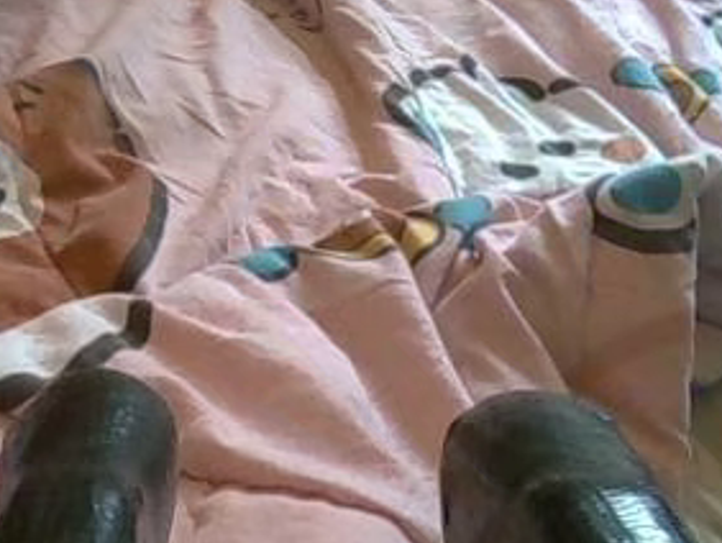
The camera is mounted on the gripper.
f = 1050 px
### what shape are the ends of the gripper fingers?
rounded, blunt tips

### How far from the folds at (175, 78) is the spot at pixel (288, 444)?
31.7 centimetres

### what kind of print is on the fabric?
cartoon-style shapes with dark outlines

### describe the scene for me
A wrinkled pink printed cloth, probably bedding, fills most of the view. It has brown, white, teal and yellow designs on it. Two dark gripper fingers reach in from the bottom edge, spread apart.

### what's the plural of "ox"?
oxen

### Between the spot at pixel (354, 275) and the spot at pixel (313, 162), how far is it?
13.1 centimetres

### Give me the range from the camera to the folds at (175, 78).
57.4 centimetres

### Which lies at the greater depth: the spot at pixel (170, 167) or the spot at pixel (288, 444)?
the spot at pixel (170, 167)

